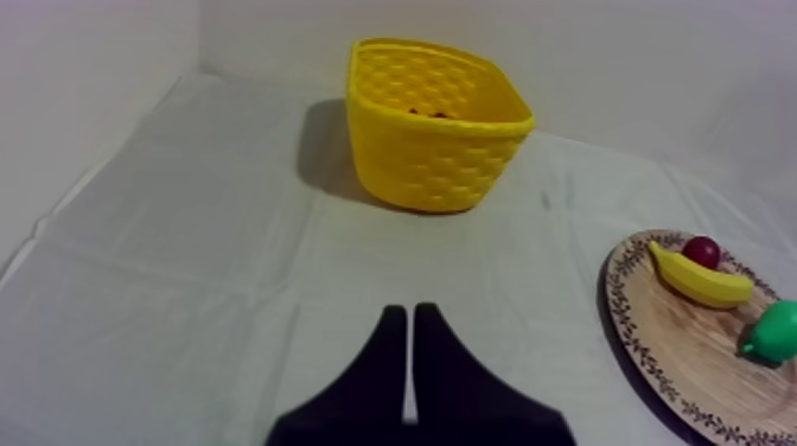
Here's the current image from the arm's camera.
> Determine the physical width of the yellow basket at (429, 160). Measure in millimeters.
168 mm
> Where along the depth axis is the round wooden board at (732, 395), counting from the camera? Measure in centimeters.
33.1 cm
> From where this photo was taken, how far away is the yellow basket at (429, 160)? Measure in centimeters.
42.1 cm
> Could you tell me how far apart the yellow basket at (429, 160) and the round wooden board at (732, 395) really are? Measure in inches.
14.9 in
